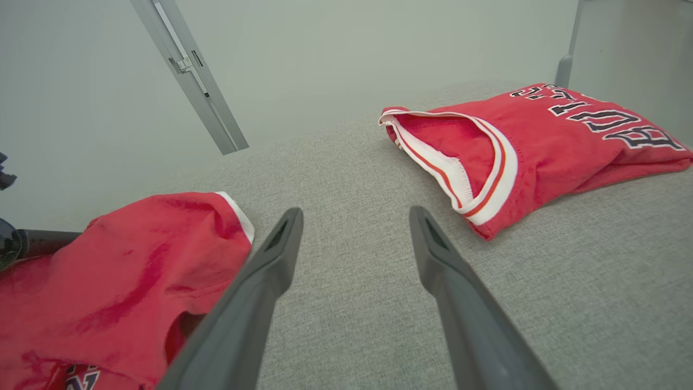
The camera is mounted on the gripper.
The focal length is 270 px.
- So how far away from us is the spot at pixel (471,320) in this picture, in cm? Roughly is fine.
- 6 cm
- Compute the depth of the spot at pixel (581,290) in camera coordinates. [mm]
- 151 mm
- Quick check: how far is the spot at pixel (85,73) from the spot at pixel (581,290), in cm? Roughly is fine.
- 90 cm
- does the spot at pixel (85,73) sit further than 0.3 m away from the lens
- yes
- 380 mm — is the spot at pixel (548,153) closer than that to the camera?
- yes
